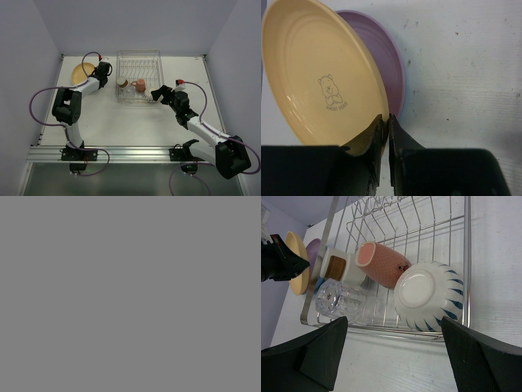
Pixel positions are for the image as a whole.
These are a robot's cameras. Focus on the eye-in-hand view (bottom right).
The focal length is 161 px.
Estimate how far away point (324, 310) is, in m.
0.265
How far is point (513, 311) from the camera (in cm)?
21.2
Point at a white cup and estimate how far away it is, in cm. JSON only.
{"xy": [428, 296], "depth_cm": 20.3}
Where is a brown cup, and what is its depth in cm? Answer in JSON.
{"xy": [338, 267], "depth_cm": 31.1}
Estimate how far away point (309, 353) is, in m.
0.084
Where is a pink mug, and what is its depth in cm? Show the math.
Position in the image: (381, 263)
Endpoints: (370, 278), (390, 248)
Size in the image = sqrt((390 - 370)**2 + (278 - 248)**2) = 36 px
Actual size ~ 5.7 cm
Depth = focal length * actual size / size in the image = 161 * 5.7 / 36 = 25.5 cm
